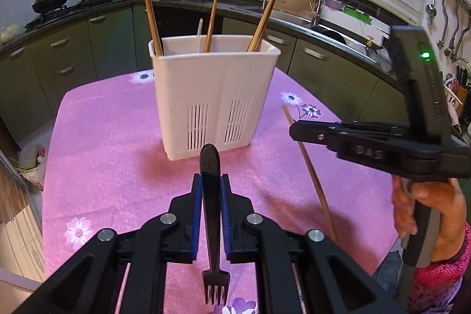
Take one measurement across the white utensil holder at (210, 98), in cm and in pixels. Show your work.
Real span ~ 13.2 cm
Opposite edges: (156, 100), (269, 84)
Apparent span = sqrt((269 - 156)**2 + (100 - 84)**2) = 114 px
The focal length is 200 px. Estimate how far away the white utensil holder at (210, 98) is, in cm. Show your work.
Distance from the camera = focal length * real span / apparent span = 200 * 13.2 / 114 = 23.2 cm
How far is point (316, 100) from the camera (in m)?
0.439
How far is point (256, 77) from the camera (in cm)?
21.5
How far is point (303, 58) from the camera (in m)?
0.780
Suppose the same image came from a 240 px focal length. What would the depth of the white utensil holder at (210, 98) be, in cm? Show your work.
Distance from the camera = focal length * real span / apparent span = 240 * 13.2 / 114 = 27.8 cm
